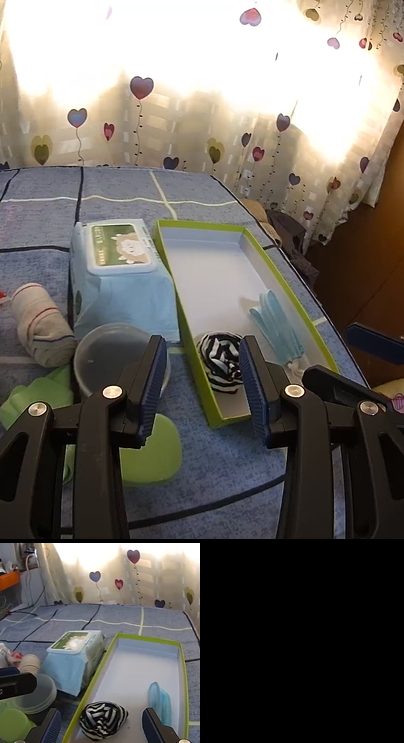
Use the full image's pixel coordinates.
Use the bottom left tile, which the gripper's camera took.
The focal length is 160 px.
**Report the point-to-point distance between the lid located at (13, 722) and the beige roll located at (30, 662).
[A] 8.4 cm
[B] 15.1 cm
[C] 2.6 cm
[D] 4.7 cm**
B

**How far is the rolled black-and-white striped sock located at (104, 720) from where the picture was taken?
[A] 20.1 cm
[B] 38.1 cm**
A

**I want to know how far the spot at pixel (153, 552) is from the camera.
[A] 164.5 cm
[B] 96.0 cm
[C] 56.1 cm**
C

**Tell me which of the beige roll located at (30, 662) and the spot at pixel (36, 608) sits nearer to the lens.
[A] the beige roll located at (30, 662)
[B] the spot at pixel (36, 608)**
A

**What's the depth to the green-rimmed white box located at (183, 674)?
[A] 26.2 cm
[B] 120.4 cm
[C] 56.1 cm**
A

**How far does the camera sit from the lid located at (13, 722)?
[A] 16.8 cm
[B] 147.8 cm
[C] 34.7 cm
[D] 71.6 cm**
A

**Relative to the camera, is the spot at pixel (99, 577) farther off than the spot at pixel (9, 717)?
[A] No
[B] Yes**
B

**Find which of the spot at pixel (190, 560) and the spot at pixel (20, 616) lies farther from the camera.
[A] the spot at pixel (190, 560)
[B] the spot at pixel (20, 616)**
B

